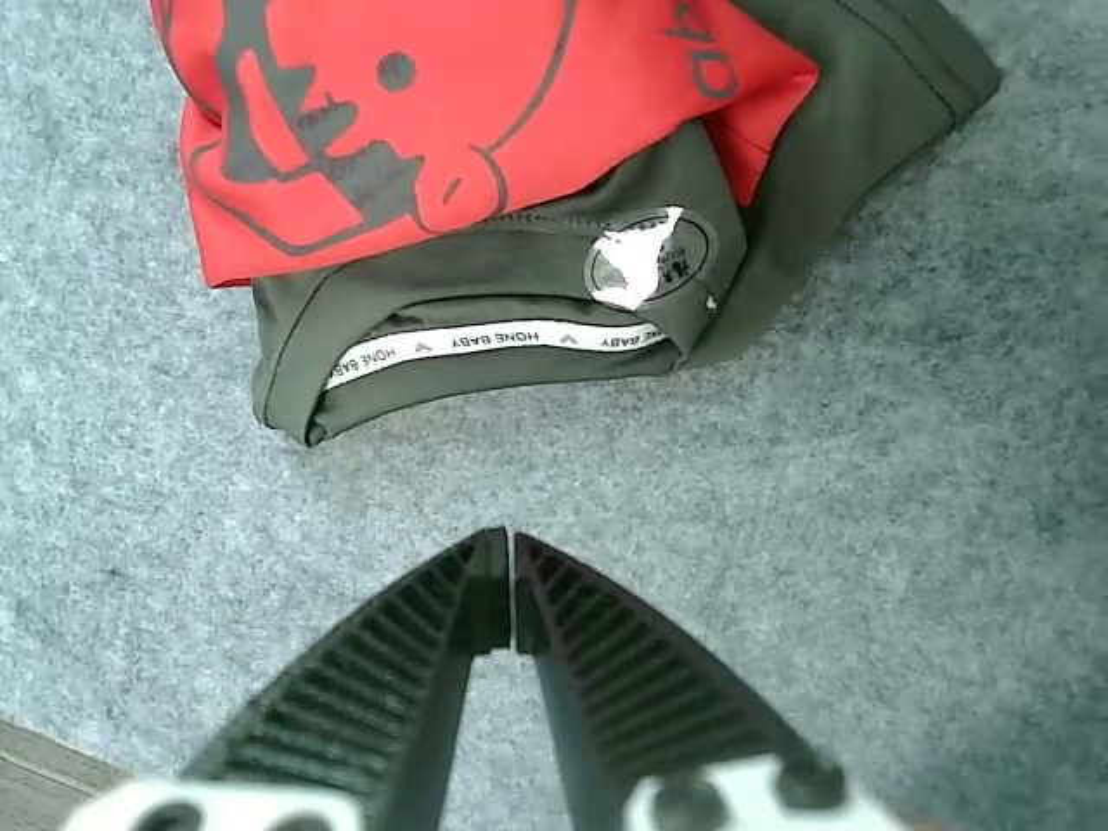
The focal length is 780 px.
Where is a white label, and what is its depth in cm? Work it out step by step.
Location: (402, 347)
Edge pixels: (337, 364), (651, 324)
Size in the image = sqrt((651 - 337)^2 + (364 - 324)^2) = 317 px
Physical size: about 9.6 cm
Depth = focal length * physical size / size in the image = 780 * 9.6 / 317 = 23.6 cm
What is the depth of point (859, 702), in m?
0.253
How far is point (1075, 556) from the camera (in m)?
0.238
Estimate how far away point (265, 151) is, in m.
0.207
